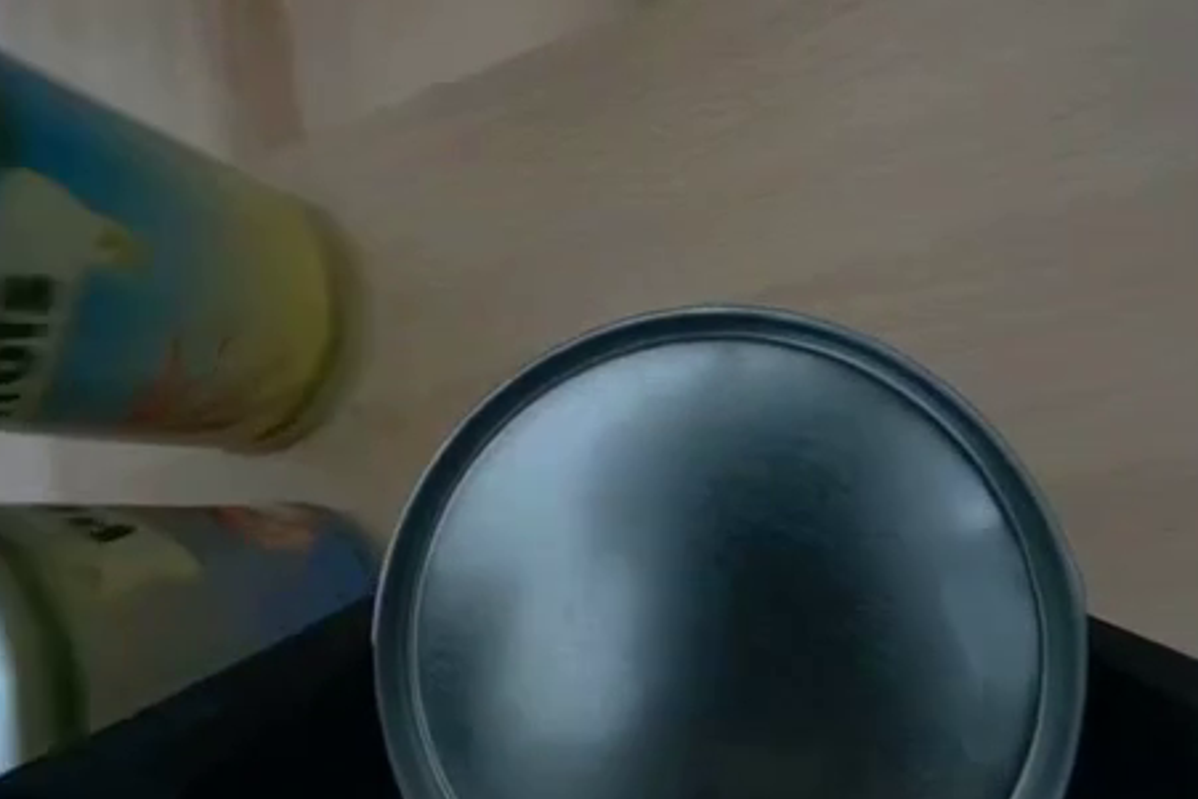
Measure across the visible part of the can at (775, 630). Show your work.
True span ≈ 6.7 cm
Edge pixels: (375, 630), (1085, 630)
Span in the image = 1085 − 375 = 710 px
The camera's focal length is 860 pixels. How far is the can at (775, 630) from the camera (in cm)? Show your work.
Distance from the camera = focal length × true span / span in the image = 860 × 6.7 / 710 = 8.1 cm
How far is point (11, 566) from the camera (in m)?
0.119
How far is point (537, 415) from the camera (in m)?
0.088
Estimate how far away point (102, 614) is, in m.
0.129
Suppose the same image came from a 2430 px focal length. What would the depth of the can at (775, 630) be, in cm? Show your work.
Distance from the camera = focal length × true span / span in the image = 2430 × 6.7 / 710 = 22.9 cm
